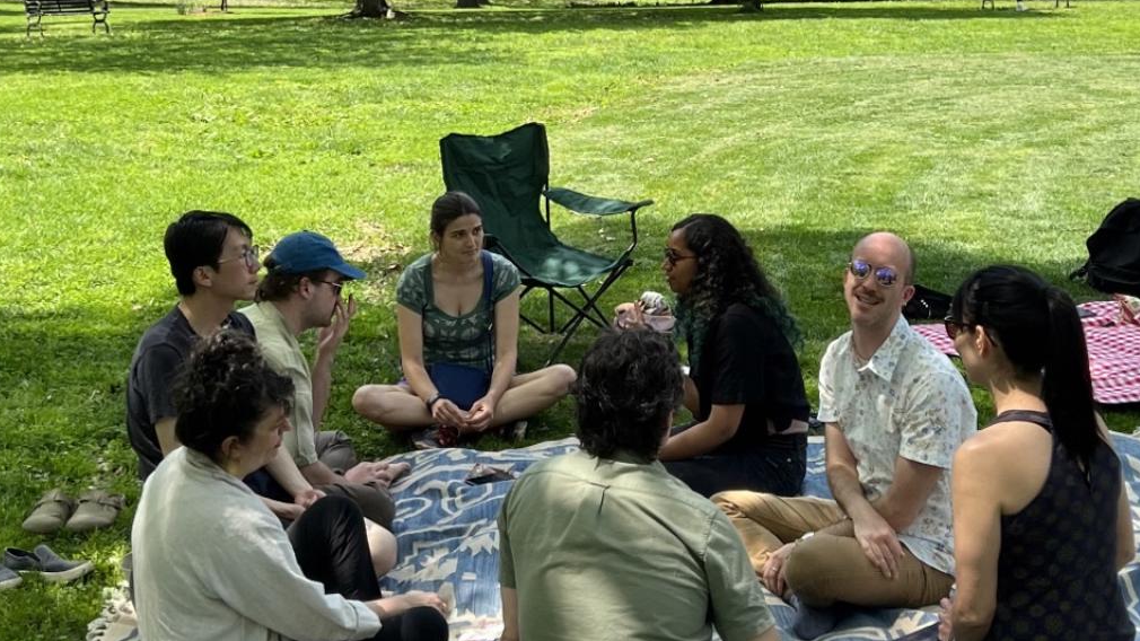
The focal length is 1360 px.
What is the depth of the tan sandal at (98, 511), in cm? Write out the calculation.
Edges: (65, 529), (124, 497)
Actual size across the line of sight ≈ 22.7 cm
Apparent size = sqrt((124 - 65)^2 + (529 - 497)^2) = 67 px
Depth = focal length * actual size / apparent size = 1360 * 22.7 / 67 = 460.8 cm
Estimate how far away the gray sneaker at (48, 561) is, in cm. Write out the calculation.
Edges: (4, 550), (92, 572)
Actual size across the line of sight ≈ 28.2 cm
Apparent size = sqrt((92 - 4)^2 + (572 - 550)^2) = 91 px
Depth = focal length * actual size / apparent size = 1360 * 28.2 / 91 = 421.5 cm
